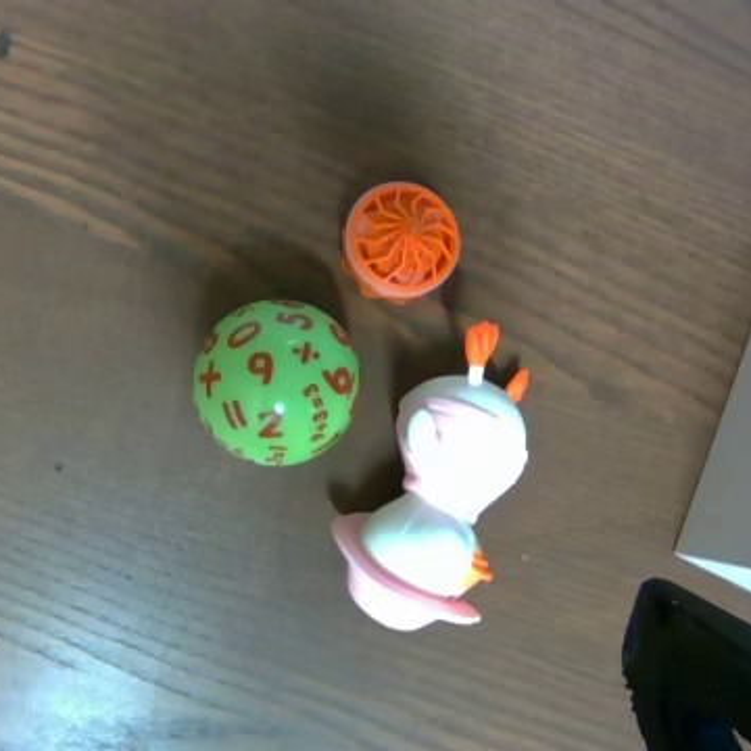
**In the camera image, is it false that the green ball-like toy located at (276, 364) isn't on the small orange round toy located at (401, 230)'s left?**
Yes.

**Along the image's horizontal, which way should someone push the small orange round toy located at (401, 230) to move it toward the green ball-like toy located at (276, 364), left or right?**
Left.

